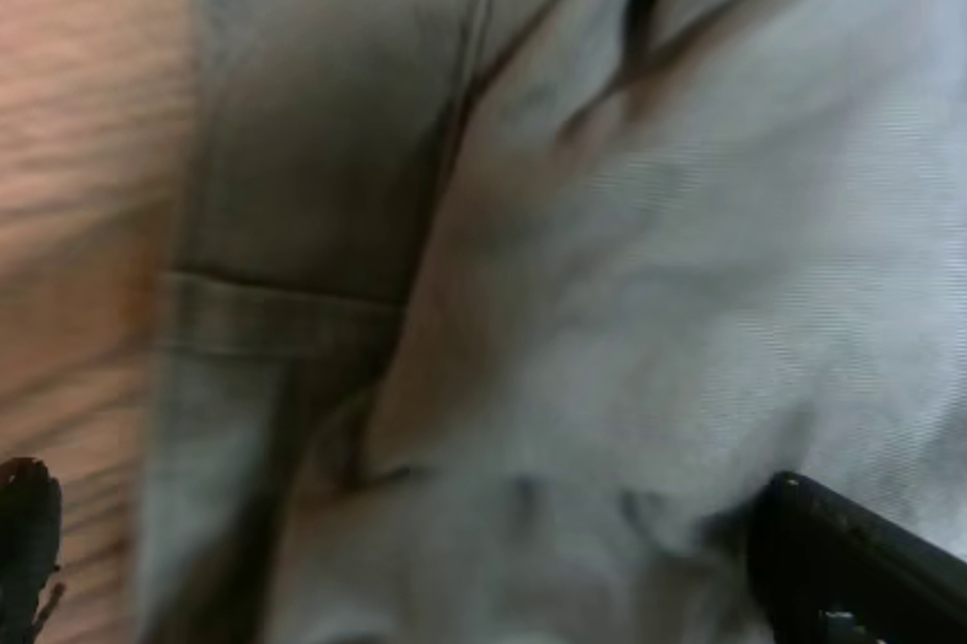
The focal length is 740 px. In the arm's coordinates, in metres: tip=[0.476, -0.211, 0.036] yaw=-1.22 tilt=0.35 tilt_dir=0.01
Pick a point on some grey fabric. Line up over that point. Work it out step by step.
Grey fabric: pixel (660, 226)
Where the gripper would land: (386, 425)
Offset right in the image: about 0.047 m
Offset up in the image: about 0.033 m
Image right, in the arm's axes = (cos(yaw), sin(yaw)) = (cos(-1.22), sin(-1.22)) = (0.344, -0.939)
Image up, in the arm's axes = (-sin(yaw), cos(yaw)) = (0.939, 0.344)
Move = offset right * image right + offset up * image up = 0.047 * (0.344, -0.939) + 0.033 * (0.939, 0.344) = (0.047, -0.033) m
Target = tip + move = (0.476, -0.211) + (0.047, -0.033) = (0.523, -0.244) m
Length of the move = sqrt(0.047^2 + (-0.033)^2) = 0.057 m
Lined up before moving (within 0.02 m)? 0.057 >= 0.02, so no
